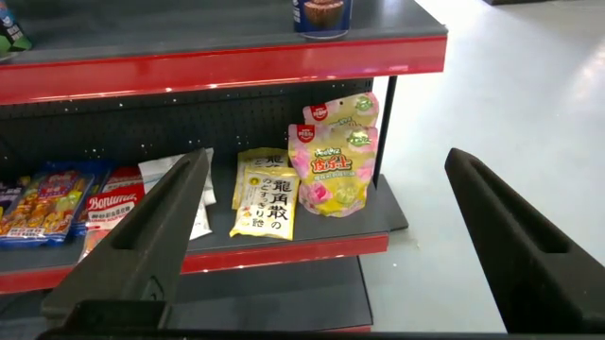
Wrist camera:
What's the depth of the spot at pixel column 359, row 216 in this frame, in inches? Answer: 27.2 inches
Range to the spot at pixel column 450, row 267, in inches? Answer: 44.5 inches
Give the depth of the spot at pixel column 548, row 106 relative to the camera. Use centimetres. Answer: 177.7 centimetres
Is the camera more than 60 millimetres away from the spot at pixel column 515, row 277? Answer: yes
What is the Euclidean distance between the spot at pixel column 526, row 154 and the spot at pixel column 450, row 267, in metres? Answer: 0.835 metres
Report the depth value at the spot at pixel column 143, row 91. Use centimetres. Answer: 34.0 centimetres
